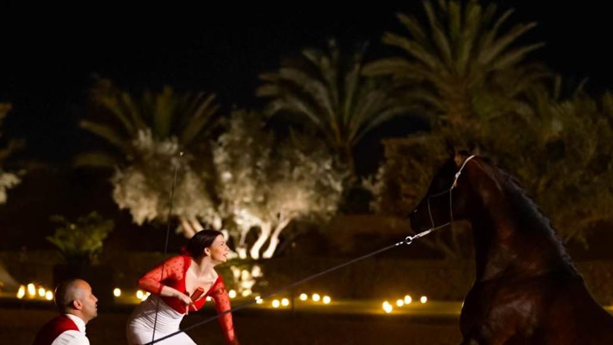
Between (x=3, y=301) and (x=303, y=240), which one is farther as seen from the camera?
(x=303, y=240)

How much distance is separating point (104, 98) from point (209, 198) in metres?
9.03

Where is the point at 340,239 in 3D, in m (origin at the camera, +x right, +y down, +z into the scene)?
(1.24, 2.49, 44.19)

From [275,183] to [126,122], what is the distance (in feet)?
33.0

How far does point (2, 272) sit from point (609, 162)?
23.4 metres

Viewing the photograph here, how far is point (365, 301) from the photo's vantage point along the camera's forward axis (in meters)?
29.8

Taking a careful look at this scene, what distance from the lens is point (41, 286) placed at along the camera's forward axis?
3142 cm

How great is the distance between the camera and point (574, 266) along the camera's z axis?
7.79m

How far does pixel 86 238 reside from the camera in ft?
82.5

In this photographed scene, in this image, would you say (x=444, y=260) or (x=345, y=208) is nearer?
(x=444, y=260)

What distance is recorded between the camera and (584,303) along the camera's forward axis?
742cm

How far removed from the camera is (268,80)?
4493 centimetres

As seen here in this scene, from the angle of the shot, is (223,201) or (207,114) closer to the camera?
(223,201)

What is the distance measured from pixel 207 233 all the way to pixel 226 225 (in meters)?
29.6

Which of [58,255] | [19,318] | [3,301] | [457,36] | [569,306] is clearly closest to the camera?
[569,306]

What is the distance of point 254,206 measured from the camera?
120ft

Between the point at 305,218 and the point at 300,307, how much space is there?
1270cm

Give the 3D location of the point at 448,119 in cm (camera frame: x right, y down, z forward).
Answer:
(459, -171, 3896)

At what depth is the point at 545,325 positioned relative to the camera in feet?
24.3

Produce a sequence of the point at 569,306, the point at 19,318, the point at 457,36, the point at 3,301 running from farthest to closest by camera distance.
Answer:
1. the point at 457,36
2. the point at 3,301
3. the point at 19,318
4. the point at 569,306

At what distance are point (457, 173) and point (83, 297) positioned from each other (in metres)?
2.55

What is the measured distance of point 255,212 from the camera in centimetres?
3670

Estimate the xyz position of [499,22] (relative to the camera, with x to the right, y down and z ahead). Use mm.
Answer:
(6333, -4921, 39590)
